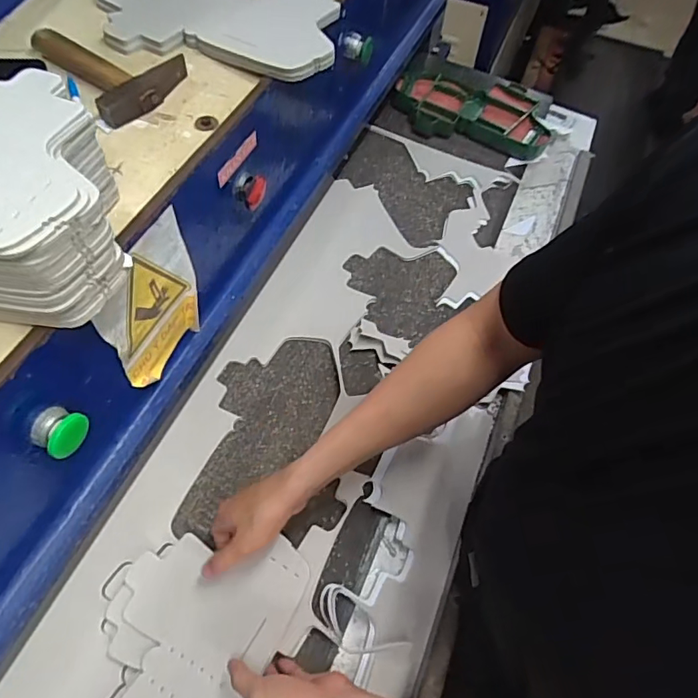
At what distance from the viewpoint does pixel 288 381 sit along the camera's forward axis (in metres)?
0.708

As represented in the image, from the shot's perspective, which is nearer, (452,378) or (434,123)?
(452,378)

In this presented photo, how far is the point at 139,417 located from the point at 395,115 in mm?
771

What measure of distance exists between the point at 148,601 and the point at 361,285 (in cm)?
50.7

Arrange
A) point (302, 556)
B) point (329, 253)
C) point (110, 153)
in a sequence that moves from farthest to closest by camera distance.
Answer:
point (329, 253) → point (302, 556) → point (110, 153)

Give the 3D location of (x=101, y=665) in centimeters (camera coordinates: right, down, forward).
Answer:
(-25.9, 33.1, 52.6)

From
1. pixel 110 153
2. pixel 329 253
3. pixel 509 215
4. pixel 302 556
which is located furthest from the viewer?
pixel 509 215

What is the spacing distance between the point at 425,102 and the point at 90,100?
65.9 centimetres

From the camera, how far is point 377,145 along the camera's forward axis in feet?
3.181

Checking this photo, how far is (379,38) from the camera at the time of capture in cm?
83.4

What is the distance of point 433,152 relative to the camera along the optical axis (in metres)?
0.966

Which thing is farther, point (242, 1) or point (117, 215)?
point (242, 1)

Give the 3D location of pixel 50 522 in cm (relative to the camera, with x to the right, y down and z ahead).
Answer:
(-28.5, 16.6, 48.2)

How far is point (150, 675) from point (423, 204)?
781mm

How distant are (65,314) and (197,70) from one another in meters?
0.347

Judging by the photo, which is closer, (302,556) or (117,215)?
(117,215)

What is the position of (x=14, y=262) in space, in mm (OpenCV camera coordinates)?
(-214, -55, 325)

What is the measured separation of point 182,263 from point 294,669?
0.438 metres

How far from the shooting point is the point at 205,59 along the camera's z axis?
22.61 inches

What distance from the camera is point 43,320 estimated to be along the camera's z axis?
37.2cm

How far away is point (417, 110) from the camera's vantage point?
3.213ft

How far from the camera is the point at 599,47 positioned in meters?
2.151

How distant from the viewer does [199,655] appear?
0.515 metres
